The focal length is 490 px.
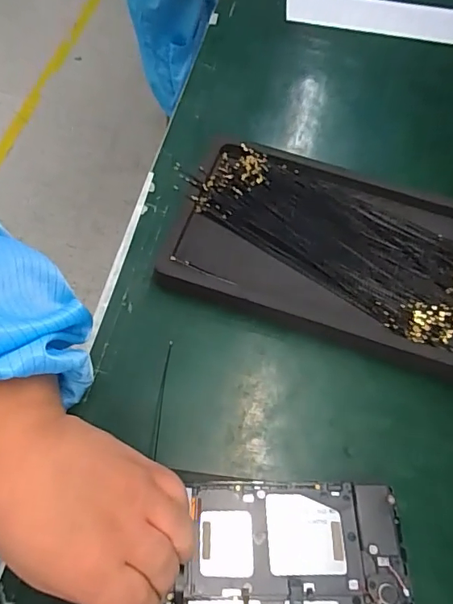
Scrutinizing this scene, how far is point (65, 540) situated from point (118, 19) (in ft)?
6.950

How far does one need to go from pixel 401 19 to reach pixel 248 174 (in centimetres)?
32.2

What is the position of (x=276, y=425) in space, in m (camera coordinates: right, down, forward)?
(0.033, 0.084, 0.333)

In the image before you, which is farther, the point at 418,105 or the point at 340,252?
the point at 418,105

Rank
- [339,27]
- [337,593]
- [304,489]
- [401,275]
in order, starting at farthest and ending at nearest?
1. [339,27]
2. [401,275]
3. [304,489]
4. [337,593]

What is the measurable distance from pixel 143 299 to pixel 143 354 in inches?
1.81

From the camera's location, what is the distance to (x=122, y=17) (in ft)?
6.403

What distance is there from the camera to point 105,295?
14.82 inches

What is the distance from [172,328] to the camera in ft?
1.186

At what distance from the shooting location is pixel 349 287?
1.249 ft

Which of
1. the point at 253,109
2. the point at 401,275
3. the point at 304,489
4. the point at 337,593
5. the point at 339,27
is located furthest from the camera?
the point at 339,27

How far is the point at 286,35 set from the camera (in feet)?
1.877

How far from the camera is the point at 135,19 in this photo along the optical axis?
959mm

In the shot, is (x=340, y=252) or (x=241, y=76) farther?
(x=241, y=76)

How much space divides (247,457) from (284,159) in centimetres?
25.8

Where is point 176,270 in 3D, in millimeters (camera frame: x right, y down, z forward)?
(-38, -23, 365)

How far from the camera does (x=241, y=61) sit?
0.540 meters

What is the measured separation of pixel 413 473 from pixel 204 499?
0.142 m

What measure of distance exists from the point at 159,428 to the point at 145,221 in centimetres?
18.2

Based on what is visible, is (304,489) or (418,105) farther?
(418,105)

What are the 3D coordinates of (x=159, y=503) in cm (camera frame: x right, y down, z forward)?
(-3.3, 9.9, 23.7)

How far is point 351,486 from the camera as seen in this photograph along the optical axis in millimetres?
290

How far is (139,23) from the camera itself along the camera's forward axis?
959 millimetres
